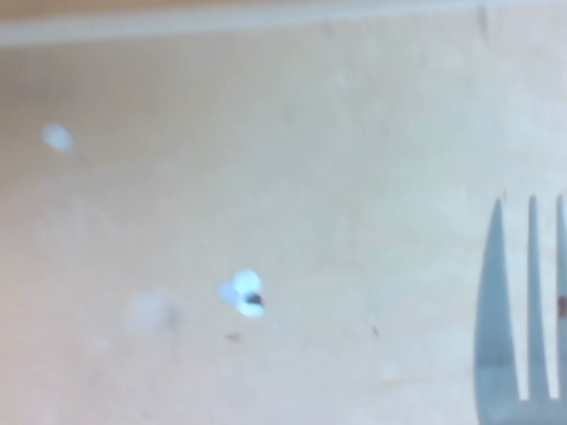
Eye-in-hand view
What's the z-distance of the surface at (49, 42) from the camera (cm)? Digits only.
35.9
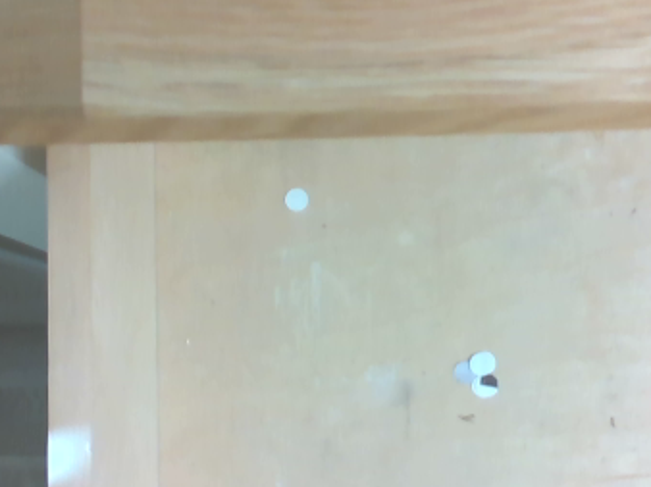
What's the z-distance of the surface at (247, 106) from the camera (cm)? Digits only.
22.3
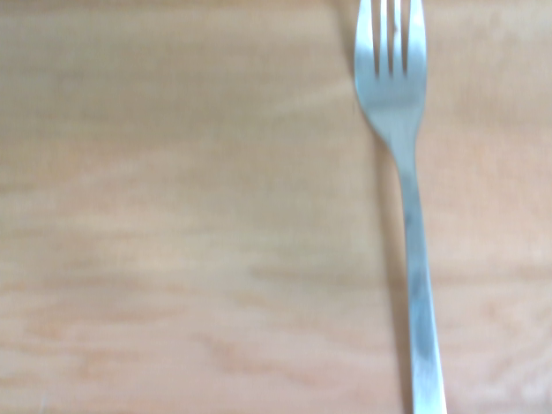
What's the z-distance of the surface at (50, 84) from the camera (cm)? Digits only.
22.3
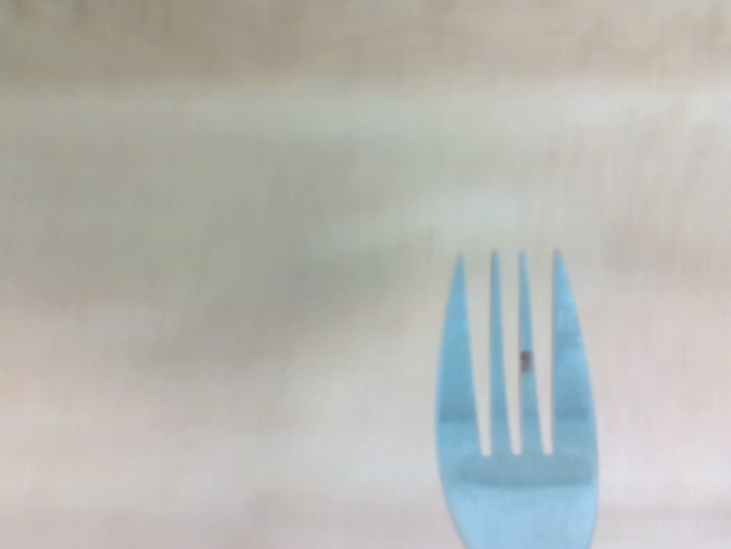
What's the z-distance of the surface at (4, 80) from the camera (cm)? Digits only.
24.3
